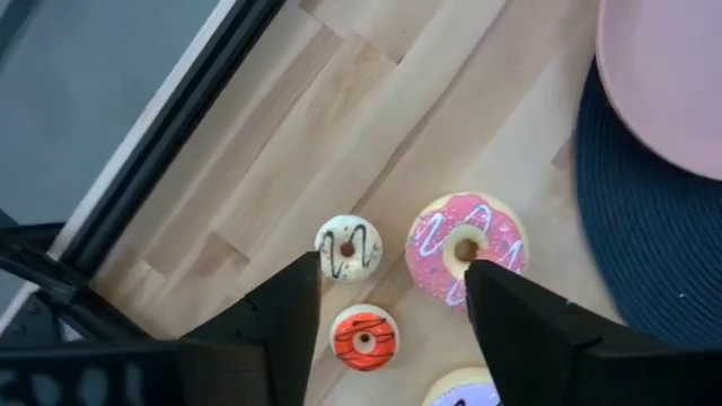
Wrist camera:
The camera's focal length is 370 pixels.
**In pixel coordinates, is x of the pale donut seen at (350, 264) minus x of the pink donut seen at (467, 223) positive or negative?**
Negative.

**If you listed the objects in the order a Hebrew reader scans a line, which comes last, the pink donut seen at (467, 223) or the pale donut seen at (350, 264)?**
The pale donut.

